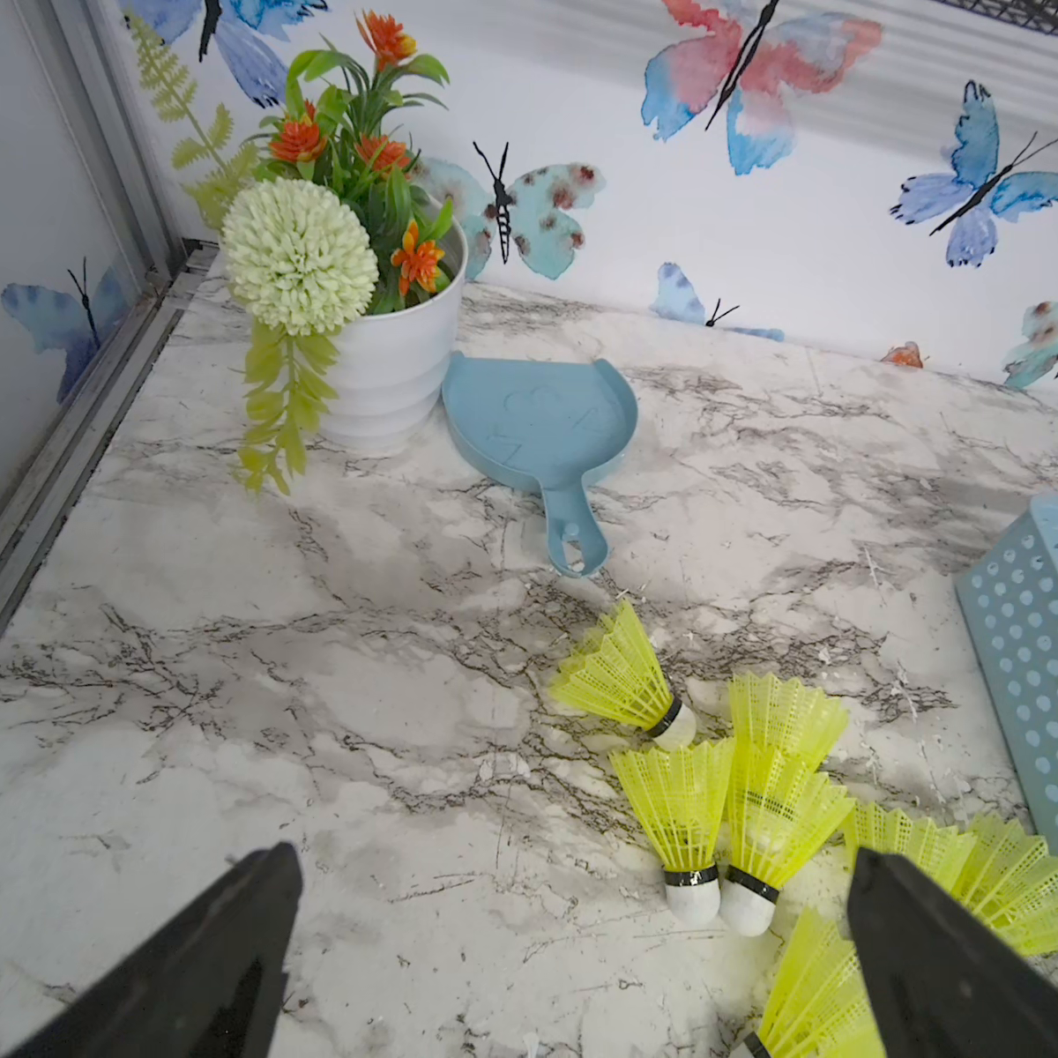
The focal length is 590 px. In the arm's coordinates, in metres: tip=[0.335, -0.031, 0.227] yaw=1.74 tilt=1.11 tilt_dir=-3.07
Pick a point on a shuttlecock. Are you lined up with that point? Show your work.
Shuttlecock: pixel (671, 784)
Spot straight below the gripper: (474, 955)
Error right in the image: about 0.085 m
Error up in the image: about 0.064 m
Image right, in the arm's axes = (cos(yaw), sin(yaw)) = (cos(1.74), sin(1.74)) = (-0.168, 0.986)
Image up, in the arm's axes = (-sin(yaw), cos(yaw)) = (-0.986, -0.168)
Move = error right * image right + error up * image up = 0.085 * (-0.168, 0.986) + 0.064 * (-0.986, -0.168) = (-0.077, 0.073) m
Goal = tip + move = (0.335, -0.031) + (-0.077, 0.073) = (0.258, 0.042) m
Distance to move = sqrt((-0.077)^2 + 0.073^2) = 0.106 m
Lined up (within 0.02 m)? 0.106 >= 0.02, so no
